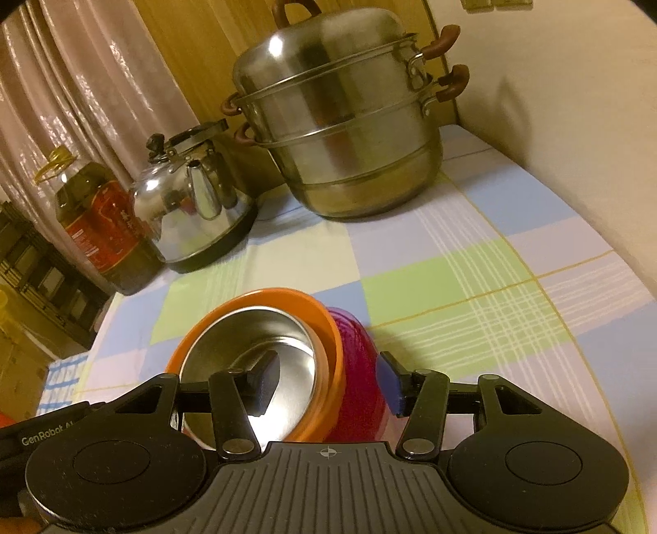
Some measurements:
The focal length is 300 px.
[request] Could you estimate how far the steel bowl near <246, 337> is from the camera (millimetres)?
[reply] About 247 millimetres from the camera.
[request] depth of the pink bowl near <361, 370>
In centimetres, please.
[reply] Roughly 21.6 centimetres from the viewpoint.
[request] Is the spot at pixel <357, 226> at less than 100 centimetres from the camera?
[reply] Yes
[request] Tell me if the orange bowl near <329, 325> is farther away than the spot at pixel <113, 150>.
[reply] No
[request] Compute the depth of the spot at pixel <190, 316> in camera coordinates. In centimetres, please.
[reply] That's 44.2 centimetres.
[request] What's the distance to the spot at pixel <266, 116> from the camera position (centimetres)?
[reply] The camera is 34.5 centimetres from the spot at pixel <266, 116>.
